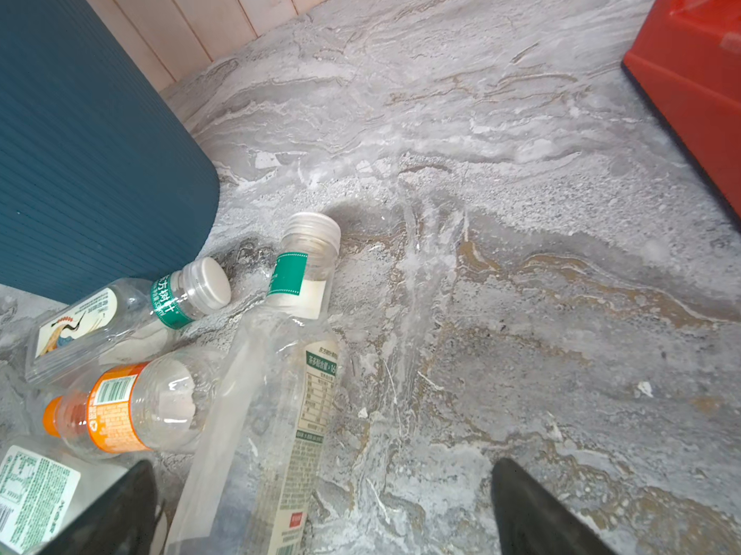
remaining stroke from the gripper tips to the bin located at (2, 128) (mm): 155
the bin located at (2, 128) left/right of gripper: left
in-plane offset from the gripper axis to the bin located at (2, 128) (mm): 177 left / 66 up
